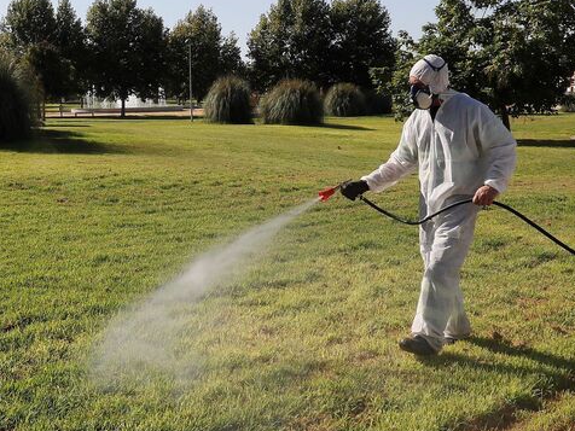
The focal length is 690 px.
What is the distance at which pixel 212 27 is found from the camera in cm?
6400

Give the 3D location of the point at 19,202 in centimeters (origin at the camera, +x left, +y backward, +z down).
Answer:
(373, -950, -19)

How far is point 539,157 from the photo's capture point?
2026 centimetres

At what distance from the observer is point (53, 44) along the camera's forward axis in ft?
176

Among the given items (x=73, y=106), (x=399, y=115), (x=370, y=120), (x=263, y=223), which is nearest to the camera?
(x=263, y=223)

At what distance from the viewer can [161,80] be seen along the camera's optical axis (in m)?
60.5

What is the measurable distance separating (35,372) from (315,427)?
5.34 feet

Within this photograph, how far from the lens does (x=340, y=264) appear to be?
6627 millimetres

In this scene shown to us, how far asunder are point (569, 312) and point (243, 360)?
2.68 metres

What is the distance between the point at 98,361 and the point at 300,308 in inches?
67.5

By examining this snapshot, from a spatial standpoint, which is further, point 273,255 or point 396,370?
point 273,255

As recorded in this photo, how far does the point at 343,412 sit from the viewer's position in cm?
355

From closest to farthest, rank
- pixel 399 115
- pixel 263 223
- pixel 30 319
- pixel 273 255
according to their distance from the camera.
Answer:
pixel 30 319 < pixel 273 255 < pixel 263 223 < pixel 399 115

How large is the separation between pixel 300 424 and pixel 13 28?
58.8 m

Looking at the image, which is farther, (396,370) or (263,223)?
(263,223)

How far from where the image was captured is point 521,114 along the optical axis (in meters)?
27.5

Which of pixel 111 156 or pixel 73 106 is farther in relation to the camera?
pixel 73 106

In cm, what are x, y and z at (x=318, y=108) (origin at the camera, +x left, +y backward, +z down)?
(-161, -3587, -561)

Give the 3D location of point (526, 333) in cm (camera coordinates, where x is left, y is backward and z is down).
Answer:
(-166, -481, 83)

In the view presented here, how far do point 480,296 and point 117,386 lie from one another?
3.18 meters

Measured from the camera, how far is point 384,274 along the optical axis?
6.30m

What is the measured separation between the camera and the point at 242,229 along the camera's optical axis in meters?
8.31

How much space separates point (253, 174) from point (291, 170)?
4.37 ft
